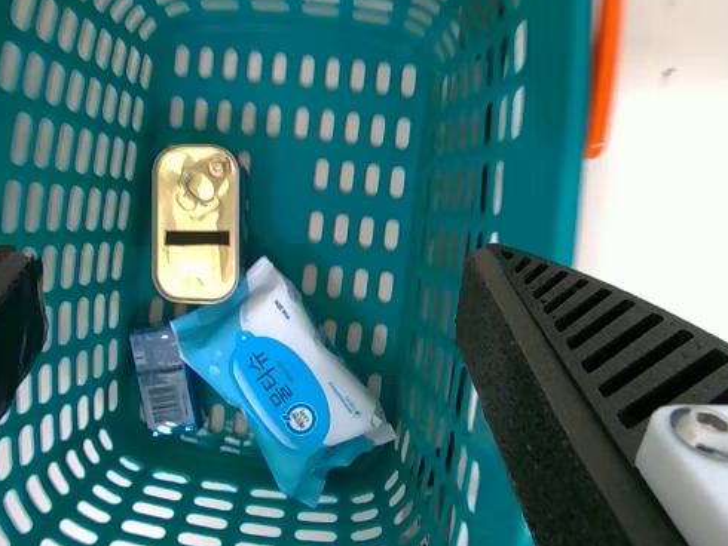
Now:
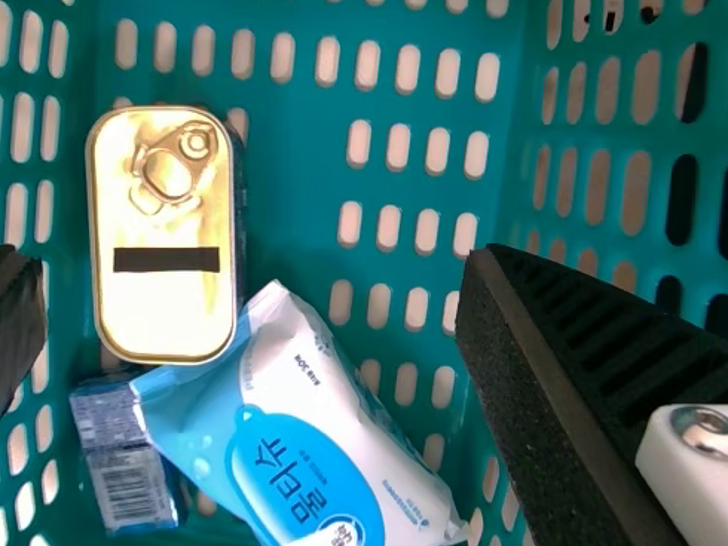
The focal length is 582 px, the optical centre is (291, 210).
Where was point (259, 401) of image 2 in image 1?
[251, 329]
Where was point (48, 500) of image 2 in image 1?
[111, 408]
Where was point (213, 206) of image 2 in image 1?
[226, 206]
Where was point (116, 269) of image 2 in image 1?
[166, 243]
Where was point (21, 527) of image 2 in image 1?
[96, 416]
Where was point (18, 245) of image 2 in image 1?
[107, 229]
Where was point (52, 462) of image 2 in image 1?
[115, 381]
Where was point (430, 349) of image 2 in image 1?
[370, 312]
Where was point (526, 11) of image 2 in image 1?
[425, 91]
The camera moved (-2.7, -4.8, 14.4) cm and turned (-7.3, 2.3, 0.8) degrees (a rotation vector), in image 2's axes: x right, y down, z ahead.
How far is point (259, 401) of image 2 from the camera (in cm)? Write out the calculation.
Same point in image 1: (251, 329)
Lens distortion: small
Corrected for the turn = (251, 329) rotated by (7.3, -2.3, -0.8) degrees = (229, 254)
Shift in y = 254 - 401 = -147 px
Pixels from centre = 254 - 210 = 44 px
Depth = (focal length · move down - pixels from centre · move ahead) / shift = (582 · (-4.8) - 44 · 14.4) / (-147) = (-2793.6 - 633.6) / (-147) = -3427.2 / (-147) = 23.3 cm
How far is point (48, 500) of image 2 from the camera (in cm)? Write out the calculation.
Same point in image 1: (111, 408)
Lens distortion: small
Corrected for the turn = (111, 408) rotated by (7.3, -2.3, -0.8) degrees = (94, 333)
Shift in y = 333 - 500 = -167 px
Pixels from centre = 333 - 210 = 123 px
Depth = (focal length · move down - pixels from centre · move ahead) / shift = (582 · (-4.8) - 123 · 14.4) / (-167) = (-2793.6 - 1771.2) / (-167) = -4564.8 / (-167) = 27.3 cm
